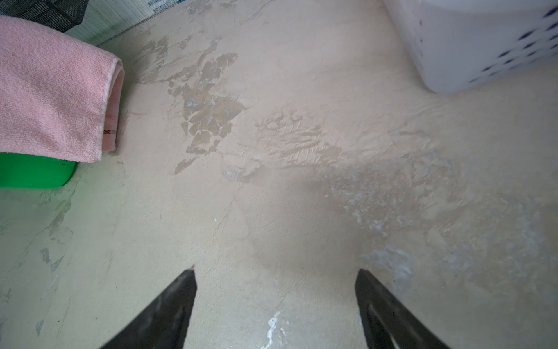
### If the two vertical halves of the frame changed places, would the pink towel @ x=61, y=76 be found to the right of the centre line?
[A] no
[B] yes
B

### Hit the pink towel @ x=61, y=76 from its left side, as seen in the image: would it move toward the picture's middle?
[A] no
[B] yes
B

